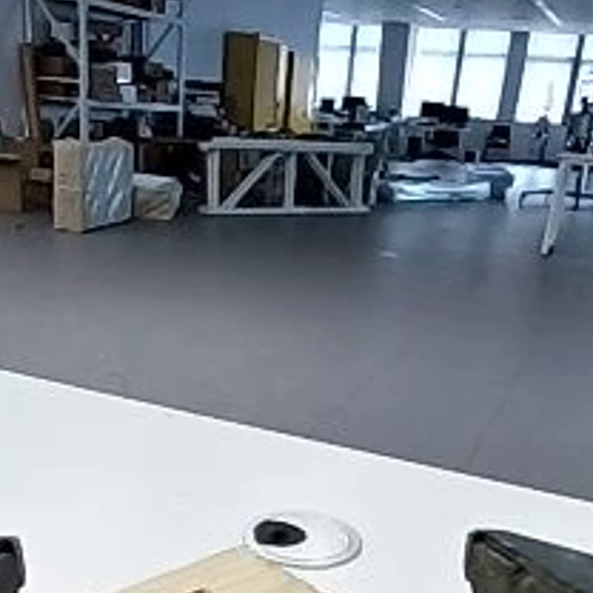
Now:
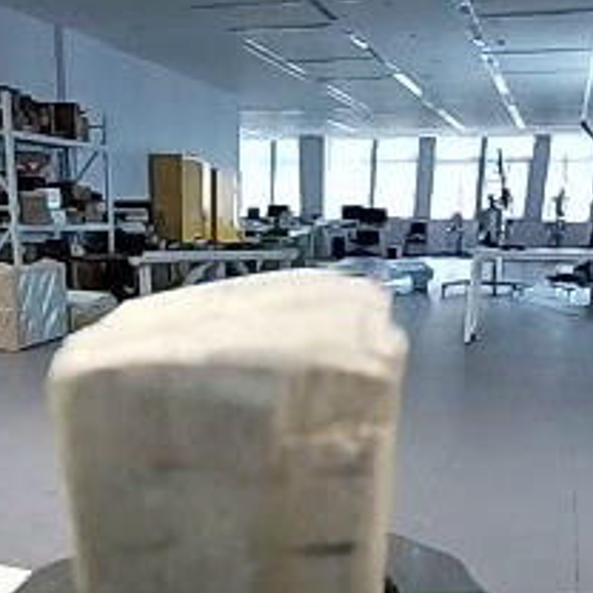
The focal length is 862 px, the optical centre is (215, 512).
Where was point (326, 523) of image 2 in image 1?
moved
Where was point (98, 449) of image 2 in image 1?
moved
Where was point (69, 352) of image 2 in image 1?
moved
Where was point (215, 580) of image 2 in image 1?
moved
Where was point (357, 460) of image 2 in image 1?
moved
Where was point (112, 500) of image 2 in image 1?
moved
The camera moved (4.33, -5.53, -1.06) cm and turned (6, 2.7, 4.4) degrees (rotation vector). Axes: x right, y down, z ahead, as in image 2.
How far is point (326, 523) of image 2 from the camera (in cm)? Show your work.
In image 1: it moved, so can't triangulate
Depth by eye ≈ 6.1 cm
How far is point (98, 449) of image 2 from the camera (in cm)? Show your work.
In image 1: it moved, so can't triangulate
Depth by eye ≈ 6.1 cm
